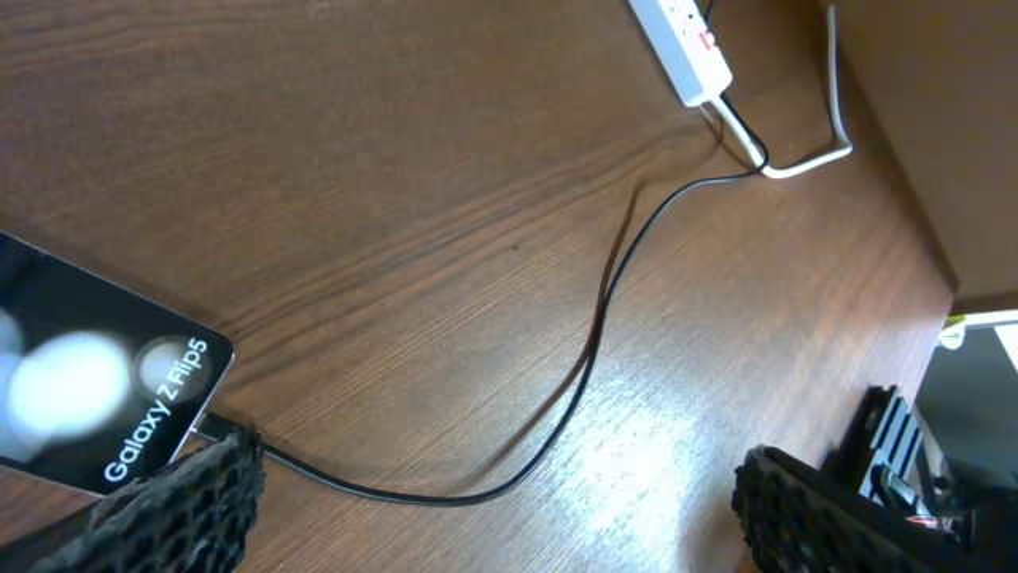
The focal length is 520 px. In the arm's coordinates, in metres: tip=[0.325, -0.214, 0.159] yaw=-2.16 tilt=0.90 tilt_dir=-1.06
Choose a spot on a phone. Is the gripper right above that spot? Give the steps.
Phone: at (115, 366)
Going straight down, the gripper lands at: (320, 460)
Error right in the image: about -0.084 m
Error up in the image: about 0.034 m
Image right, in the arm's axes = (cos(yaw), sin(yaw)) = (cos(-2.16), sin(-2.16)) = (-0.556, -0.831)
Image up, in the arm's axes = (-sin(yaw), cos(yaw)) = (0.831, -0.556)
Move = error right * image right + error up * image up = -0.084 * (-0.556, -0.831) + 0.034 * (0.831, -0.556) = (0.075, 0.051) m
Target = tip + move = (0.325, -0.214) + (0.075, 0.051) = (0.400, -0.163) m
Length of the move = sqrt(0.075^2 + 0.051^2) = 0.091 m
Lined up (within 0.02 m)? 0.091 >= 0.02, so no
